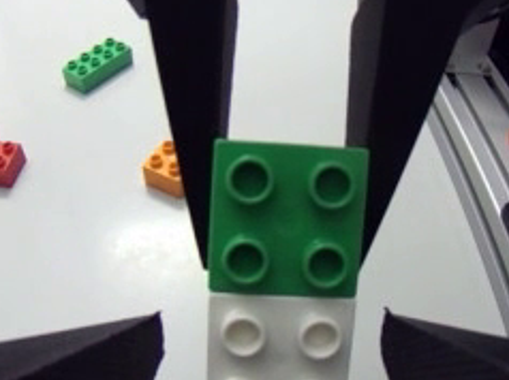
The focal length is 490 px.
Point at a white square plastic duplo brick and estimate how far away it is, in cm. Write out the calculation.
Position in the image: (279, 353)
Edges: (208, 357), (347, 363)
Apparent size = sqrt((347 - 208)^2 + (363 - 357)^2) = 139 px
True size: about 2.9 cm
Distance = focal length * true size / apparent size = 490 * 2.9 / 139 = 10.2 cm
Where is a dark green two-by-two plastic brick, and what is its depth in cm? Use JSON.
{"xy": [99, 65], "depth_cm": 41.5}
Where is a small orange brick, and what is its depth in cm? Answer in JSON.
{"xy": [159, 167], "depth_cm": 34.0}
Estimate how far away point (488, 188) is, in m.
0.31
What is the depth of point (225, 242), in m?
0.10
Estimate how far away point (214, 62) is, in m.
0.10
